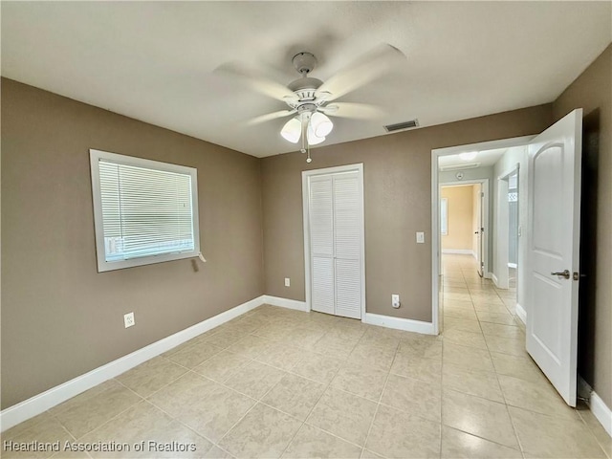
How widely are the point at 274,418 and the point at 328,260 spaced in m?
2.08

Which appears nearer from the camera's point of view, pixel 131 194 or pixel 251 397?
pixel 251 397

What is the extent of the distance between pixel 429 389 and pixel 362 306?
1.36 m

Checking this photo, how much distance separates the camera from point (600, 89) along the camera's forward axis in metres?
1.60

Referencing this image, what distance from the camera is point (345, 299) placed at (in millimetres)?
3412

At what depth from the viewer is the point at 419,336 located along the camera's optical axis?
9.27 ft

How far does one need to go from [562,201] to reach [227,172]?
332cm

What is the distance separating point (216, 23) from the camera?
125 cm

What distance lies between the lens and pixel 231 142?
10.3 feet

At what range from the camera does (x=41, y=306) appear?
1.83 m

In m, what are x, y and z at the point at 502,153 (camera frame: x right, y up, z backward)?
(3.37, 1.30, -4.32)

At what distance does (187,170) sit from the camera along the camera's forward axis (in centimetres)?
287

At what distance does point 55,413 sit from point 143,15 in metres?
2.60

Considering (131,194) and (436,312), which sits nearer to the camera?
(131,194)

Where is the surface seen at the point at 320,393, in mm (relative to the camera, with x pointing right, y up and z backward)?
(113, -1253, -1928)

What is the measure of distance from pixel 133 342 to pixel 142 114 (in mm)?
2121

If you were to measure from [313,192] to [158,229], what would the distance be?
6.44 feet

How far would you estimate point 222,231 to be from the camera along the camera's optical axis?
3320mm

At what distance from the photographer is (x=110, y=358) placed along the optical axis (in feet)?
7.23

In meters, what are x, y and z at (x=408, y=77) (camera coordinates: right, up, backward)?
(0.72, 1.07, -1.78)

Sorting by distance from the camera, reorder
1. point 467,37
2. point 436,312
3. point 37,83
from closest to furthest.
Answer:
point 467,37
point 37,83
point 436,312

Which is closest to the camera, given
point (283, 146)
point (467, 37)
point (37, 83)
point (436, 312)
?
point (467, 37)
